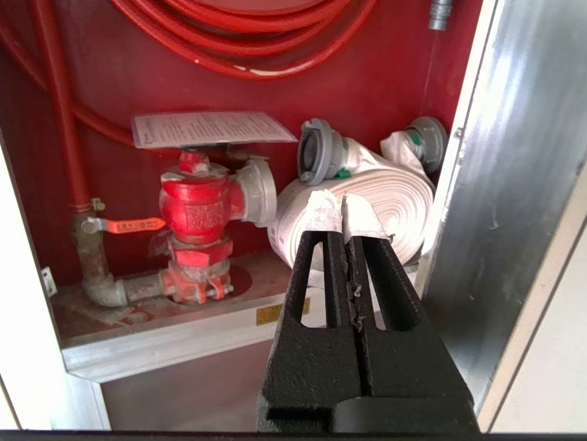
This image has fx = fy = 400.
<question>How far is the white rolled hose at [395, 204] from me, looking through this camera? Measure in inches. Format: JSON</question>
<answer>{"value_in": 27.6}</answer>
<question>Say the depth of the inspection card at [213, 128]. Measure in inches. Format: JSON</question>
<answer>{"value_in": 21.2}</answer>
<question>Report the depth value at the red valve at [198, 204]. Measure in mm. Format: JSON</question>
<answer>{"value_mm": 560}</answer>
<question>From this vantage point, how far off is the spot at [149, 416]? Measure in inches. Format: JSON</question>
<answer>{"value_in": 25.2}</answer>
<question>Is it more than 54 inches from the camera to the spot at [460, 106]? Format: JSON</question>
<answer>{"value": false}</answer>
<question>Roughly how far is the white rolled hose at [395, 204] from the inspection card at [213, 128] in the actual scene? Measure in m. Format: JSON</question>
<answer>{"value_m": 0.347}</answer>
